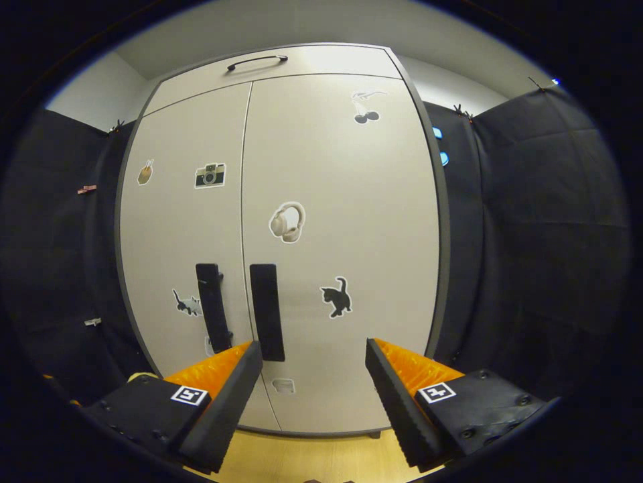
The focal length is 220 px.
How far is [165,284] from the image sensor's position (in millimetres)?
255

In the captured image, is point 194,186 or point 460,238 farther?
point 460,238

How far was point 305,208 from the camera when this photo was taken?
0.250 m

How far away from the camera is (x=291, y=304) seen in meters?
0.258

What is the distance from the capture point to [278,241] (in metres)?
0.253

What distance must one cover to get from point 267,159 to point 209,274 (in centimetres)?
17.4

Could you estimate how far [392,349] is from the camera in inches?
4.68

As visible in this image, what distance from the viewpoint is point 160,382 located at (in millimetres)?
57

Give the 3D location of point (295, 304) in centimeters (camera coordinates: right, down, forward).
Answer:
(-3.2, 8.9, 25.8)

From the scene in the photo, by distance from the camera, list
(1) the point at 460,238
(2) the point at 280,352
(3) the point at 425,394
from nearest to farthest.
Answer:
(3) the point at 425,394
(2) the point at 280,352
(1) the point at 460,238

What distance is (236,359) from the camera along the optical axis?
10.8 centimetres

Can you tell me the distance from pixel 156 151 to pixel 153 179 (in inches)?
2.25

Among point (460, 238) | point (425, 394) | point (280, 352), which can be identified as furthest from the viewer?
point (460, 238)

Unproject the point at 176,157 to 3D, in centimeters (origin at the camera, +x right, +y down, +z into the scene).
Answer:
(-21.4, -14.4, 24.3)

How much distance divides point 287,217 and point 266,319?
0.460 ft

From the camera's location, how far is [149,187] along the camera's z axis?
0.804 ft

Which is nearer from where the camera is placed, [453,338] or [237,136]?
[237,136]

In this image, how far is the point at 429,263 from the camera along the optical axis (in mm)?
252

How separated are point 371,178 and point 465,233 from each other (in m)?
0.695

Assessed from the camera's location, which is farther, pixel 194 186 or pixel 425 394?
pixel 194 186

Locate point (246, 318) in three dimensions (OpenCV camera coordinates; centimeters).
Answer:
(-10.0, 11.8, 25.9)

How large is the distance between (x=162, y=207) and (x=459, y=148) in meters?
1.015
